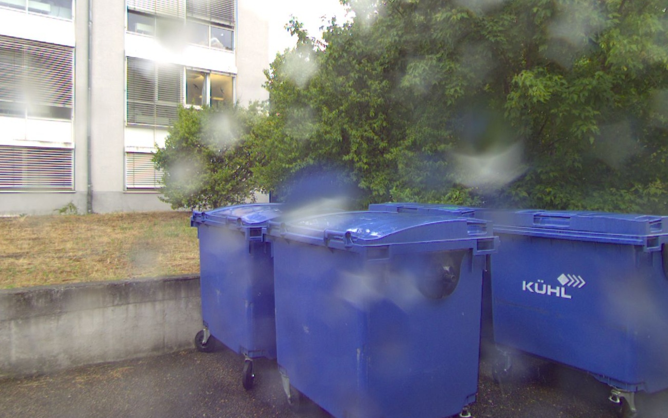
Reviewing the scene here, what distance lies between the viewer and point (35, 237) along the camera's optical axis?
24.7 ft

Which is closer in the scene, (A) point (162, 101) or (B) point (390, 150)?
(B) point (390, 150)

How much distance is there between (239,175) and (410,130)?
308 inches

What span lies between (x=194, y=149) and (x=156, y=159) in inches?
60.3

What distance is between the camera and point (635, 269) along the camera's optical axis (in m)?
3.47

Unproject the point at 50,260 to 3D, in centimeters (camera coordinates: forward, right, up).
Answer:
(551, -325, -57)

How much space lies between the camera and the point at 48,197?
579 inches

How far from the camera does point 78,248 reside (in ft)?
21.6

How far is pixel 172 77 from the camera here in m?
17.4

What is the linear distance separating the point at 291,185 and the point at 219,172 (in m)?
4.13

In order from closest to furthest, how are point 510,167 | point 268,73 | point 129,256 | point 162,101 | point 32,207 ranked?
1. point 129,256
2. point 510,167
3. point 268,73
4. point 32,207
5. point 162,101

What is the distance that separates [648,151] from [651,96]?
1835mm

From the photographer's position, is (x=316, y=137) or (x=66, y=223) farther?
(x=66, y=223)

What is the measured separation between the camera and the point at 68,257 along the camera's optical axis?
5.64 metres

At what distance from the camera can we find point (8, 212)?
38.3 ft

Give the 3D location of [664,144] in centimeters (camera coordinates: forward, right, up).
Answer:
(819, 489, 93)

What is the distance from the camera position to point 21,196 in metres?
14.2

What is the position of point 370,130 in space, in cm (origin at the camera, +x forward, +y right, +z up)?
(973, 68, 144)

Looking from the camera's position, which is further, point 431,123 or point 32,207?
point 32,207

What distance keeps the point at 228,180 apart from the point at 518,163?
751 cm

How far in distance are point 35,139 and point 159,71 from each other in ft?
15.6

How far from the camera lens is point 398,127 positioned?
8.85 m

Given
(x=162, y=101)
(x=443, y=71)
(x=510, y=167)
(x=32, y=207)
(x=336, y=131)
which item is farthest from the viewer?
(x=162, y=101)
